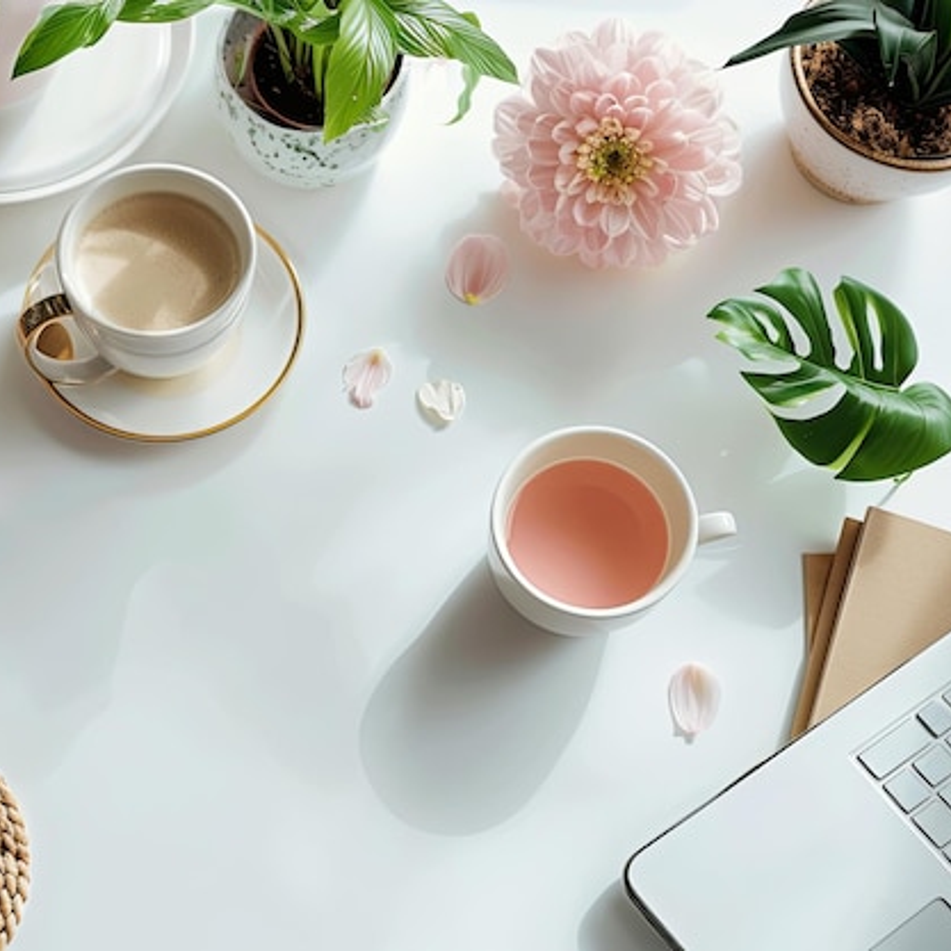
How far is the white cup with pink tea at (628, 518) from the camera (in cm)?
91.3
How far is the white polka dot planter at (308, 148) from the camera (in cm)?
96.1
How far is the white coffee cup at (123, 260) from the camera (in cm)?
92.4
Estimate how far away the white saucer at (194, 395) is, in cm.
96.1
